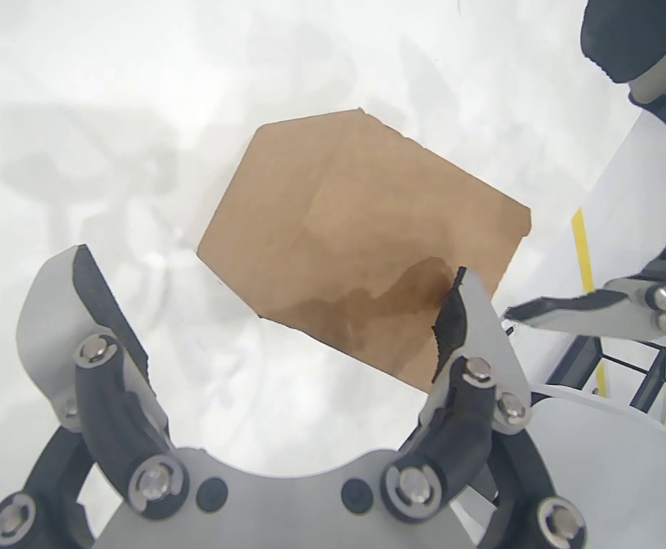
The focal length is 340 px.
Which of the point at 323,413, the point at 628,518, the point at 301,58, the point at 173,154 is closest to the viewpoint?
the point at 173,154

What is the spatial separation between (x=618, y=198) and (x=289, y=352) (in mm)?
2476

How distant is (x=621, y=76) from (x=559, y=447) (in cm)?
43.6

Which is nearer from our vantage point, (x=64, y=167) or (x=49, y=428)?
(x=64, y=167)

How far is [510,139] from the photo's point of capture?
31.4 cm

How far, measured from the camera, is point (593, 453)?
411 millimetres

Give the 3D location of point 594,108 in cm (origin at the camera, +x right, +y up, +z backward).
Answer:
(29.5, 18.7, -39.2)

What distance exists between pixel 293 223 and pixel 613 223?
2.56m

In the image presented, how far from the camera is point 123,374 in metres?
0.07

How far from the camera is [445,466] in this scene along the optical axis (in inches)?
2.61

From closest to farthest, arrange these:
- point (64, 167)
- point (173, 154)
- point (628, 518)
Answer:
point (64, 167) → point (173, 154) → point (628, 518)

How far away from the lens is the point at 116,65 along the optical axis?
0.13 m

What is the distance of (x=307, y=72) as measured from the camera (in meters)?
0.18

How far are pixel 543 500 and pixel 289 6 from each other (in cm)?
21.6

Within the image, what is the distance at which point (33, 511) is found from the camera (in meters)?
0.06

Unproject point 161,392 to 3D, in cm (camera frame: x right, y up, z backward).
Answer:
(-9.8, -6.8, -18.5)

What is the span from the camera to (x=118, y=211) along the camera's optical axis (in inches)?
5.72

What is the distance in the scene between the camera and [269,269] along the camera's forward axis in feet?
0.40

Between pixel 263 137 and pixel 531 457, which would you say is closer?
pixel 531 457

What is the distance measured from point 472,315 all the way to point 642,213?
2.98 meters

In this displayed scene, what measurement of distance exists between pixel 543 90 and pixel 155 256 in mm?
367

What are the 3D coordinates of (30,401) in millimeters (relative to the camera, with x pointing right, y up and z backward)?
(-146, -63, -145)

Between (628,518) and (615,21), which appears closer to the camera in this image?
(615,21)
